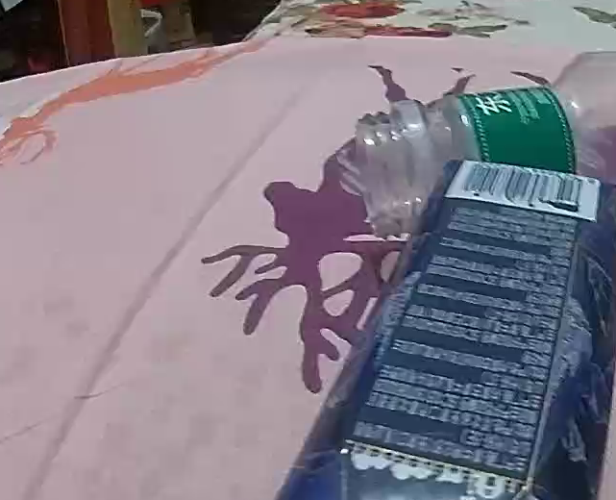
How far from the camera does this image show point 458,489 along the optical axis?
0.074m

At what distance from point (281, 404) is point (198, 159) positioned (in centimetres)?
16.0

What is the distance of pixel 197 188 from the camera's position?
25.9 cm

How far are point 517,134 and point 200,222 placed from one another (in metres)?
0.132

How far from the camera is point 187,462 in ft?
0.484

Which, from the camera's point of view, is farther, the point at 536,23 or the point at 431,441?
the point at 536,23

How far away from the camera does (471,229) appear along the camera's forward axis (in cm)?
11.7

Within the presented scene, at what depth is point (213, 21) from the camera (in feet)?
6.212

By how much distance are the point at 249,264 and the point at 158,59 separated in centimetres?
32.6

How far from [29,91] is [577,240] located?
51.5 cm

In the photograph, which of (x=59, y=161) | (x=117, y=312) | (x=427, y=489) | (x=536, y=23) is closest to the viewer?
(x=427, y=489)

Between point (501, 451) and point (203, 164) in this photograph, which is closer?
point (501, 451)

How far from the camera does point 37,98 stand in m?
0.462

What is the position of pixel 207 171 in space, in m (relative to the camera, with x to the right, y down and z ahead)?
(-0.047, -0.037, 0.271)

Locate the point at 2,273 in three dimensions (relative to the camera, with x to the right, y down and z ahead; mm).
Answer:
(-139, 4, 244)

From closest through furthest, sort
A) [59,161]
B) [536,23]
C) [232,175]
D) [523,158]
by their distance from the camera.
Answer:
[523,158] → [232,175] → [59,161] → [536,23]

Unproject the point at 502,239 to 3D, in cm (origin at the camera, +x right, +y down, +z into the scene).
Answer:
(3.8, -0.3, 11.2)

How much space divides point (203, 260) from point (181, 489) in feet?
0.307

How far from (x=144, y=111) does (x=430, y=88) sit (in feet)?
0.568

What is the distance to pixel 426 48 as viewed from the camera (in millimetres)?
371

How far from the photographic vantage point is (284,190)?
0.243 m

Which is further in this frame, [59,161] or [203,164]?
[59,161]

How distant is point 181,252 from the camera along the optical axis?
8.77 inches
